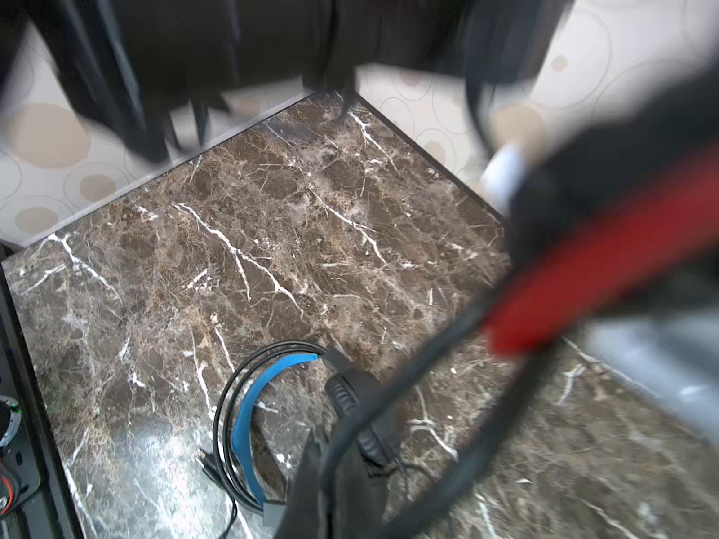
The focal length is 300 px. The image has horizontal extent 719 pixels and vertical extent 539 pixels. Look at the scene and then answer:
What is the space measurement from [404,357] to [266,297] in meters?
0.22

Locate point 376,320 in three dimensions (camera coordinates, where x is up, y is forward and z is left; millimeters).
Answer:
(-71, 456, -23)

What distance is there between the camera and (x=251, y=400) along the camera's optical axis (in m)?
0.37

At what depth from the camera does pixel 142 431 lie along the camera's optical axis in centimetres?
36.4

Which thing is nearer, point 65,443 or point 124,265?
point 65,443

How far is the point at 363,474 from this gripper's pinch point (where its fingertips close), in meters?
0.01

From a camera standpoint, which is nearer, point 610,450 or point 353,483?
point 353,483

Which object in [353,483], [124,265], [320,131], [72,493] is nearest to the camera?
[353,483]

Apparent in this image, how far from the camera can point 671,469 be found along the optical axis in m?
0.41

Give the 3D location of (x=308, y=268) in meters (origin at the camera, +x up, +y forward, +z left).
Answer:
(0.002, 0.482, 0.085)

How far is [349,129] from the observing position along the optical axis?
624 mm

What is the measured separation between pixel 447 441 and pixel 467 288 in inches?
8.17

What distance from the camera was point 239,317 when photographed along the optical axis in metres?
0.44

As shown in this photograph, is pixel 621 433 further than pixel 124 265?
No

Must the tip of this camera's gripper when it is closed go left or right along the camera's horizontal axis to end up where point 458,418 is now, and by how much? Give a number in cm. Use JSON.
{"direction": "right", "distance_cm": 13.7}

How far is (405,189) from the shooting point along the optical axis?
567 millimetres

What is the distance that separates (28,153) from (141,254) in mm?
222

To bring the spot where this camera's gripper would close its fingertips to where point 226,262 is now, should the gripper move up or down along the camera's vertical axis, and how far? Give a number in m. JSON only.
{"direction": "up", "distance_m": 0.061}

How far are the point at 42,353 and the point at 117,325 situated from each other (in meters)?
0.10

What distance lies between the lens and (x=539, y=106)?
17.75 inches

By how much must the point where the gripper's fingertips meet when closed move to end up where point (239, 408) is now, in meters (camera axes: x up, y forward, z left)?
(-0.120, 0.288, 0.148)

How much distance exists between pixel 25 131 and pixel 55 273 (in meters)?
0.20

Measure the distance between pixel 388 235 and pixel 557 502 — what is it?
1.271 feet

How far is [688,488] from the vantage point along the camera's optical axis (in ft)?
1.33

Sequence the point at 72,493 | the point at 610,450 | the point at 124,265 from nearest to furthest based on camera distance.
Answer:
the point at 72,493 < the point at 610,450 < the point at 124,265

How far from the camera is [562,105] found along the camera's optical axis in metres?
0.43

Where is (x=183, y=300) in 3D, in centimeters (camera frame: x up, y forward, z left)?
(-4.5, 43.9, 27.1)
